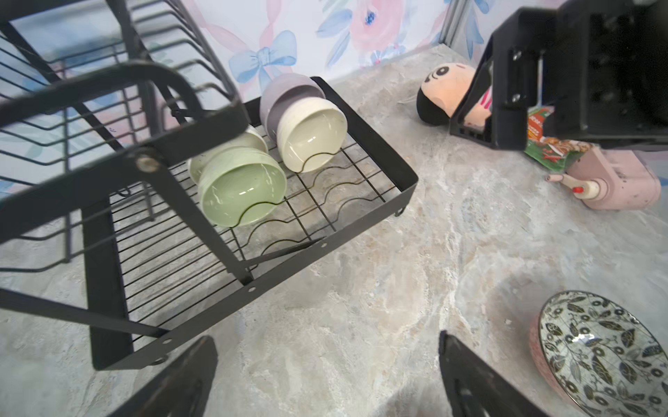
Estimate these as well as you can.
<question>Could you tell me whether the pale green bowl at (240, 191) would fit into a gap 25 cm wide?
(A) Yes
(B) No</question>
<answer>(A) Yes</answer>
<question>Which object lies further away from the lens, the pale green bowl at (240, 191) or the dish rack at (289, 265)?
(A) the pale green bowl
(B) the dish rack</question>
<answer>(A) the pale green bowl</answer>
